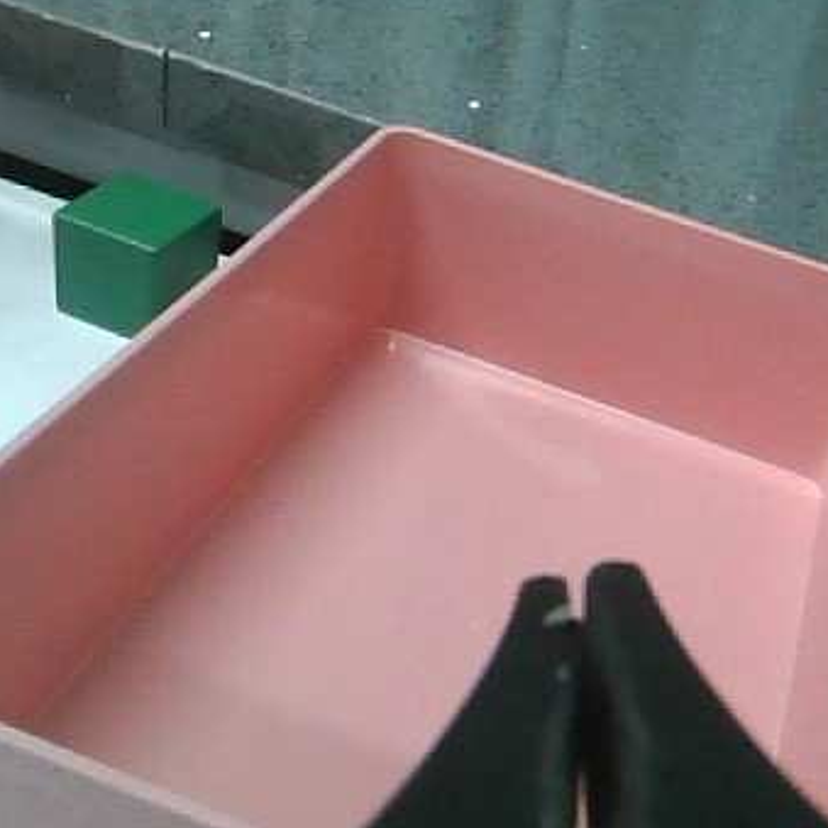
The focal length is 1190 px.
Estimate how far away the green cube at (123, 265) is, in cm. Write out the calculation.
Actual span ~ 6.8 cm
Edge pixels: (101, 327), (156, 180)
Span in pixels = sqrt((156 - 101)**2 + (327 - 180)**2) = 157 px
Depth = focal length * actual span / span in pixels = 1190 * 6.8 / 157 = 51.5 cm
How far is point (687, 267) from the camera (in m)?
0.487
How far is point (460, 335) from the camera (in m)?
0.535
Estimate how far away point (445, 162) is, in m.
0.492
